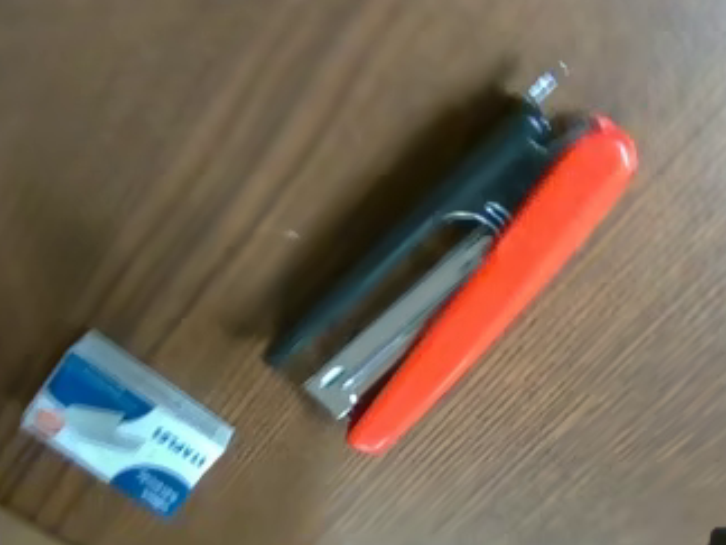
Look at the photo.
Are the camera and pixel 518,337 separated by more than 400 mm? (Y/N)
N.

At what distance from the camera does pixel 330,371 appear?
191 mm.

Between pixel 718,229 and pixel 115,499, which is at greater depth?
Pixel 115,499.

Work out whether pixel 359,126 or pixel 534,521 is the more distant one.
Pixel 534,521.

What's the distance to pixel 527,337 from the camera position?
200 mm.

